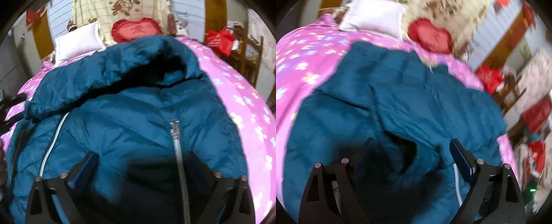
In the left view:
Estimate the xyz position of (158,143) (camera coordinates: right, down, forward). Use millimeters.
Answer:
(21, 24, 115)

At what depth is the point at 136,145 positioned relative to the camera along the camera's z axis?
113 millimetres

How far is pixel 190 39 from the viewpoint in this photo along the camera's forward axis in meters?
0.67

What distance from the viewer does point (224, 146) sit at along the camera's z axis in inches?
3.67

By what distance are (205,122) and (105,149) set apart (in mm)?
126

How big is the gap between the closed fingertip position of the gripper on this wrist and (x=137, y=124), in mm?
35

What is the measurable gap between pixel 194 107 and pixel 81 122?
6.39 inches

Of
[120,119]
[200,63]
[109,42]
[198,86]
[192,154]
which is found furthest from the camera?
[109,42]

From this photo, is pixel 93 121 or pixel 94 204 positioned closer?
pixel 94 204

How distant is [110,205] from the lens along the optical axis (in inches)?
2.89

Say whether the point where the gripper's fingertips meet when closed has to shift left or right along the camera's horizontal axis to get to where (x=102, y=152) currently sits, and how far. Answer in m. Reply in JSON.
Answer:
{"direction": "left", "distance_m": 0.042}

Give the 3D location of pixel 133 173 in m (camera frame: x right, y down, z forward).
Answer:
(-0.005, 0.050, 0.095)

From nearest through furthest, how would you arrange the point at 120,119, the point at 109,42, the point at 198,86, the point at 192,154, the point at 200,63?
the point at 192,154 < the point at 120,119 < the point at 198,86 < the point at 200,63 < the point at 109,42

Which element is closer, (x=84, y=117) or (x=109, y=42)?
(x=84, y=117)

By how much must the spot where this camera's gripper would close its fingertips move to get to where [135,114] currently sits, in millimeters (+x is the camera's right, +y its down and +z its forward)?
(-6, -46, 8)

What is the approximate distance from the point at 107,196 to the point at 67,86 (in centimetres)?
16.0

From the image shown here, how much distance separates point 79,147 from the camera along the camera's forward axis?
11.2 centimetres

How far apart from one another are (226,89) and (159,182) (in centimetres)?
28.7

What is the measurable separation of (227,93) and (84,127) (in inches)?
12.53

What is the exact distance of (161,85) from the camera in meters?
0.17

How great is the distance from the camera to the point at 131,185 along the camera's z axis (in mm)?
87

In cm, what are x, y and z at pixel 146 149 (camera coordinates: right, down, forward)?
(0.8, 2.9, 11.1)

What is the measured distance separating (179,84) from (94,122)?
0.502 ft

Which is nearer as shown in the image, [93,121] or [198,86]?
[93,121]

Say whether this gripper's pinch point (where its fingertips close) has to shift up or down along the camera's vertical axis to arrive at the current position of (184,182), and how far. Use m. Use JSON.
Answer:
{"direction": "down", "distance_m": 0.022}

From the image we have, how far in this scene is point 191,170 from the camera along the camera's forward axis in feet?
0.27

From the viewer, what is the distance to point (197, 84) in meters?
0.16
